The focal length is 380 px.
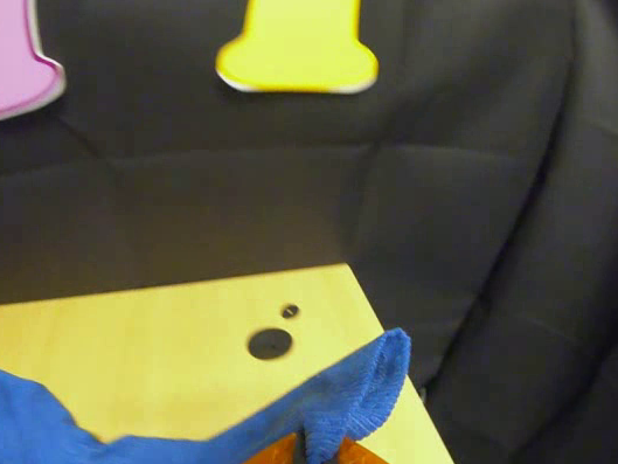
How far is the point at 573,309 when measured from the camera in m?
0.49

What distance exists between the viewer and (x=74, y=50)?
0.924 ft

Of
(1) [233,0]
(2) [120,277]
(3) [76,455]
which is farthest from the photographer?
(2) [120,277]

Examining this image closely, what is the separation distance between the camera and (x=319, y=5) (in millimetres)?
321

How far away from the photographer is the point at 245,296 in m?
0.49

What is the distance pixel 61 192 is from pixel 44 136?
0.273 feet

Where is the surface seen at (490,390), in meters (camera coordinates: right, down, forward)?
(0.369, 0.349, 0.624)

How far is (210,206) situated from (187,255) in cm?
9.3

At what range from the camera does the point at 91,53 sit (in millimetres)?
290

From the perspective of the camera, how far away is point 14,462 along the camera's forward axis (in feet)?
0.68

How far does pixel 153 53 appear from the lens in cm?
31.3

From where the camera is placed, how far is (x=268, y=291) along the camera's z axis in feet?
1.66

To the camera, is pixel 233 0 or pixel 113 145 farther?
pixel 113 145

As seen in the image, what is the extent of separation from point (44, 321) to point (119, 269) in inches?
5.73

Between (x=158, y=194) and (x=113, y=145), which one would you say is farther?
(x=158, y=194)

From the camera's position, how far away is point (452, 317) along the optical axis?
0.65 meters

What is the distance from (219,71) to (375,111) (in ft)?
0.60

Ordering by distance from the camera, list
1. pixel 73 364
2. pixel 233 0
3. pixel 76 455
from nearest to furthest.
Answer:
1. pixel 76 455
2. pixel 233 0
3. pixel 73 364

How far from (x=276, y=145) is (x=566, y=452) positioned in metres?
0.78

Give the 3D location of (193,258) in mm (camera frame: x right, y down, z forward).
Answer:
(-157, 39, 490)

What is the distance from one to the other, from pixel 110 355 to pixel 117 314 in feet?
0.27

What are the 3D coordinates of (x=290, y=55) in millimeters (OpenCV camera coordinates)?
(-18, -211, 351)

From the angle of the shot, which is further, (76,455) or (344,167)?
(344,167)
